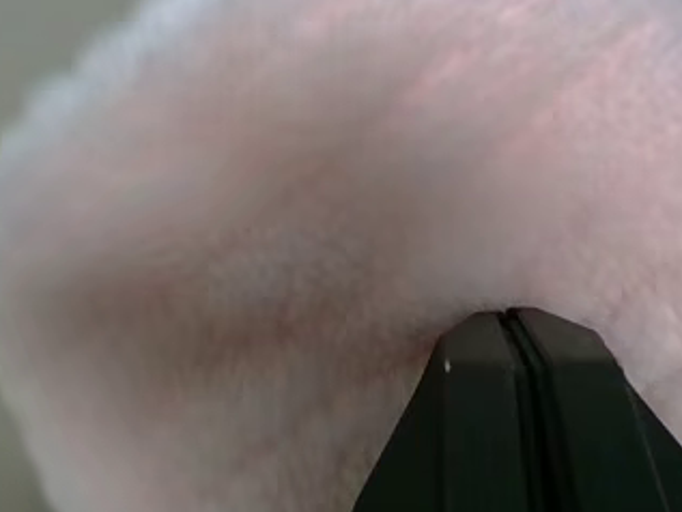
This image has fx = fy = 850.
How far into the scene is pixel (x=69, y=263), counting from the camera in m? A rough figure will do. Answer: 0.10
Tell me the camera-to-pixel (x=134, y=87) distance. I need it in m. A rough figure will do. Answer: 0.10
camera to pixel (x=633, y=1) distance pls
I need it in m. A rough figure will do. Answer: 0.10
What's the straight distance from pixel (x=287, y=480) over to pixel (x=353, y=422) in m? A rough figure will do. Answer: 0.01
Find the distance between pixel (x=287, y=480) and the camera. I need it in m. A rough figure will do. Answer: 0.09
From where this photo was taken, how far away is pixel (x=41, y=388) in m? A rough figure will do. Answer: 0.10
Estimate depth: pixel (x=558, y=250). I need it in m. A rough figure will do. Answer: 0.09
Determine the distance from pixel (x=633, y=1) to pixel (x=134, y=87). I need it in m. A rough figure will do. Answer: 0.06
